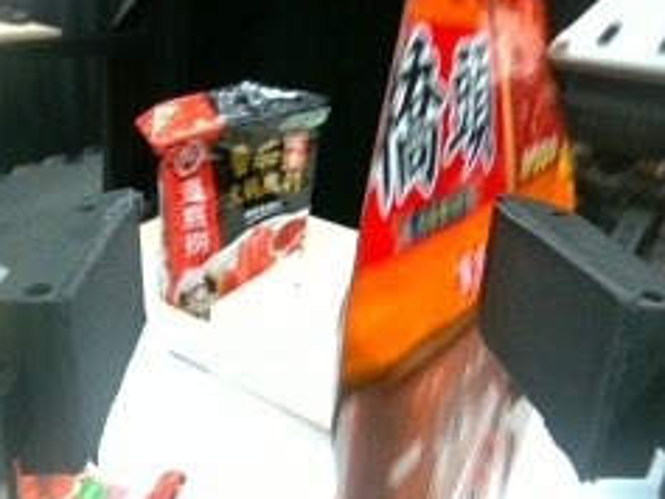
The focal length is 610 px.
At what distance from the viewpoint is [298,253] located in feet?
1.760

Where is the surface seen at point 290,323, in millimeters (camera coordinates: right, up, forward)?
(-39, -66, 542)

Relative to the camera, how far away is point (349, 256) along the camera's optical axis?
0.523 metres

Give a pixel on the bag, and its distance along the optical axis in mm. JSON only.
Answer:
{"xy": [444, 135], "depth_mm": 143}

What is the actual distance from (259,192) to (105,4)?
96.75 inches

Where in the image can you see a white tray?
(270,332)

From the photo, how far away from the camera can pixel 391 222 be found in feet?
0.428

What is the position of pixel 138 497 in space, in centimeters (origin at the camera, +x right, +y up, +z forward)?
(-11.5, -14.7, 34.8)

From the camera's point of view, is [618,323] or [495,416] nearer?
[618,323]

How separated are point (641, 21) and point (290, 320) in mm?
368

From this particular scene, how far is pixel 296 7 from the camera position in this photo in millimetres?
1346

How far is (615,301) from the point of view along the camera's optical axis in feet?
0.255

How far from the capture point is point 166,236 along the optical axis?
0.434 m

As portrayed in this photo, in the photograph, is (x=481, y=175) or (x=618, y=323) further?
(x=481, y=175)

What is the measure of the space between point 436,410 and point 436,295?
0.095ft

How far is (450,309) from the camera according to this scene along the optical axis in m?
0.156

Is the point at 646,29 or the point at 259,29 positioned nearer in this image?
the point at 646,29

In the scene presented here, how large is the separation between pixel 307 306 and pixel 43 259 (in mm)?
478

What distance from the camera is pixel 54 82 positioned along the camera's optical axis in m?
2.419
